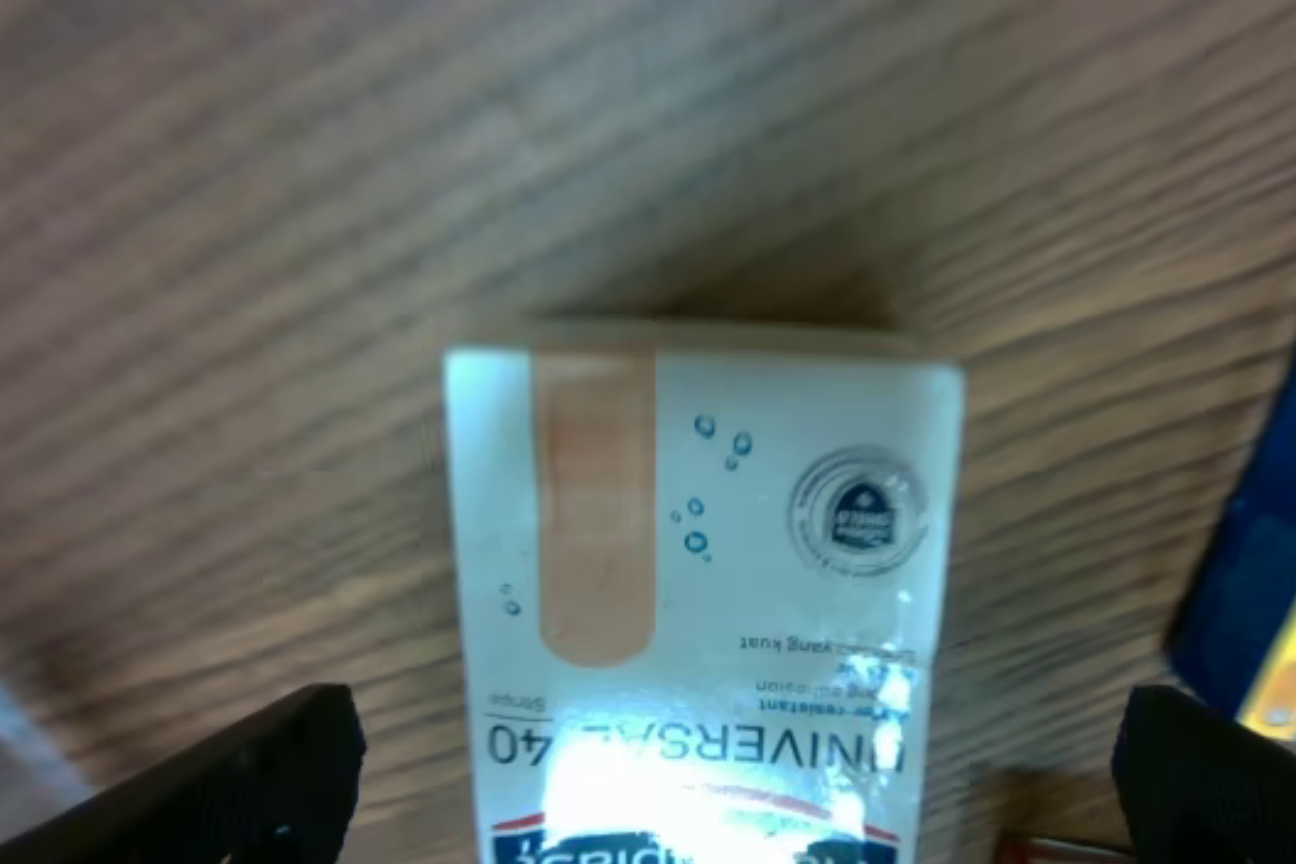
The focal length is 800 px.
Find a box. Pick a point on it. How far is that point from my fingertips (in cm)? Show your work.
Where the fingertips would meet: pixel (725, 731), depth ≈ 9.5 cm
Box: pixel (703, 474), depth ≈ 12.5 cm
Forward = object depth - fingertip depth = 12.5 - 9.5 = 3.0 cm
Right of the fingertips ≈ -0.3 cm
Down from the fingertips ≈ -2.9 cm
Distance = sqrt(forward^2 + right^2 + down^2) = sqrt(3.0^2 + (-0.3)^2 + (-2.9)^2) = 4.2 cm
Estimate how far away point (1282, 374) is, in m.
0.161
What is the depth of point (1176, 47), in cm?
14.4
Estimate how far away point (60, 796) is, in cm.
17.1
